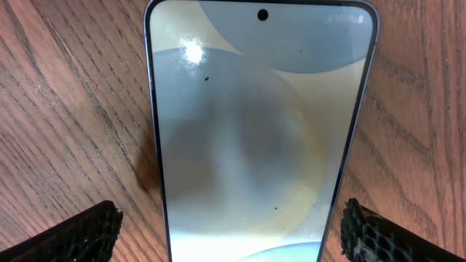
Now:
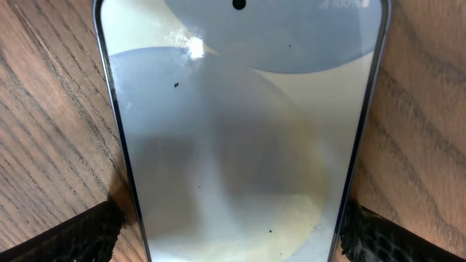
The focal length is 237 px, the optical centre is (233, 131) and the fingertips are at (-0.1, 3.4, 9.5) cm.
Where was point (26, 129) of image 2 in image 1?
[50, 123]
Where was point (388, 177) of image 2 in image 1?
[359, 162]
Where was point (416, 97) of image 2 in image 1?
[378, 93]
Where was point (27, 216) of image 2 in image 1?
[46, 201]
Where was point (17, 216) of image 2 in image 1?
[37, 201]
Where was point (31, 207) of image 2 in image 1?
[50, 193]
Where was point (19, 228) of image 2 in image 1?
[38, 213]
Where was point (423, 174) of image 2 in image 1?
[388, 159]
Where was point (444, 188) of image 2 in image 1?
[406, 170]
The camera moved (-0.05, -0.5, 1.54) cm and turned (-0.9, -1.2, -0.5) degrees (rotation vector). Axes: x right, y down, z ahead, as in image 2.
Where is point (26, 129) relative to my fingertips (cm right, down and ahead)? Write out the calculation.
In image 1: (50, 123)
Lens distortion: small
Corrected for the turn = (50, 123) rotated by (0.9, 1.2, 0.5) degrees = (58, 118)
Disparity in x = 58 - 26 = 32 px
Pixels from centre = 58 - 233 = -175 px
Depth = (focal length * move right - pixels from centre * move ahead) / disparity = (237 * (-0.05) - (-175) * 1.54) / 32 = (-11.85 - (-269.5)) / 32 = 257.65 / 32 = 8.1 cm
Right of the camera = (x - centre x) * depth / focal length = (26 - 233) * 8.1 / 237 = -7.1 cm
Down from the camera = (y - centre y) * depth / focal length = (129 - 131) * 8.1 / 237 = -0.1 cm
Offset = (right, down, depth) - fingertips = (-7.1, -0.1, 8.1) - (-0.1, 3.4, 9.5) = (-7.0, -3.5, -1.4) cm
Between the fingers? no
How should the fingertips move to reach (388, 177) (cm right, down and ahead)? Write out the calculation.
In image 1: (359, 162)
Lens distortion: small
Corrected for the turn = (359, 162) rotated by (0.9, 1.2, 0.5) degrees = (365, 160)
Disparity in x = 365 - 388 = -23 px
Pixels from centre = 365 - 233 = 132 px
Depth = (focal length * move right - pixels from centre * move ahead) / disparity = (237 * (-0.05) - 132 * 1.54) / (-23) = (-11.85 - 203.28) / (-23) = -215.13 / (-23) = 9.4 cm
Right of the camera = (x - centre x) * depth / focal length = (388 - 233) * 9.4 / 237 = 6.1 cm
Down from the camera = (y - centre y) * depth / focal length = (177 - 131) * 9.4 / 237 = 1.8 cm
Offset = (right, down, depth) - fingertips = (6.1, 1.8, 9.4) - (-0.1, 3.4, 9.5) = (6.2, -1.6, -0.1) cm
Between the fingers? no
